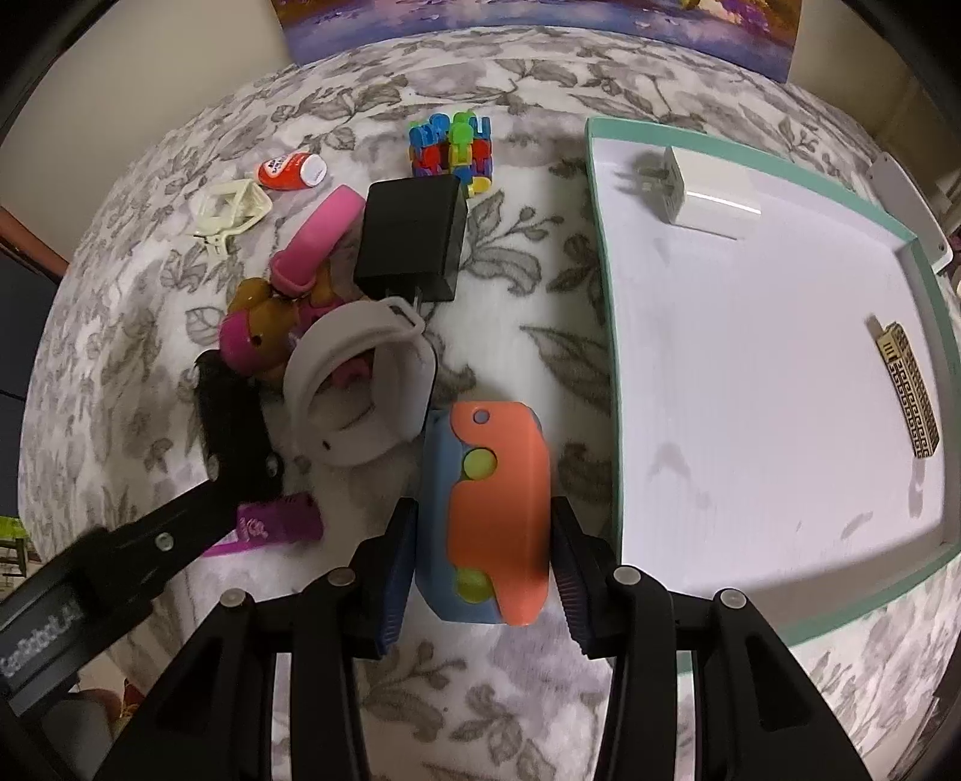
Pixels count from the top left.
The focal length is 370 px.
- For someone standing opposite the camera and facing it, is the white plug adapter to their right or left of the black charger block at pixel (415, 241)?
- Left.
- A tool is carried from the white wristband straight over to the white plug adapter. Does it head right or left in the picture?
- Right.
